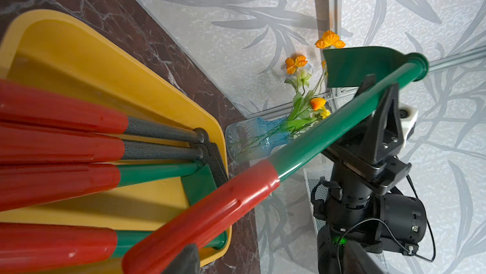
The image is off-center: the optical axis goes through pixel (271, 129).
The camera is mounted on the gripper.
[request] If the gripper had to move its fingertip point to the red handle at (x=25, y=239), what x, y, z displacement in centimetres along the camera axes (x forward, y left, z up) would that be?
[reply] [3.6, 14.9, -1.1]
[request] Where is the red grip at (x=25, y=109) located with respect to the camera? Answer as x, y, z in centimetres, with axes x forward, y left, z up.
[reply] [14.3, 16.3, 1.3]
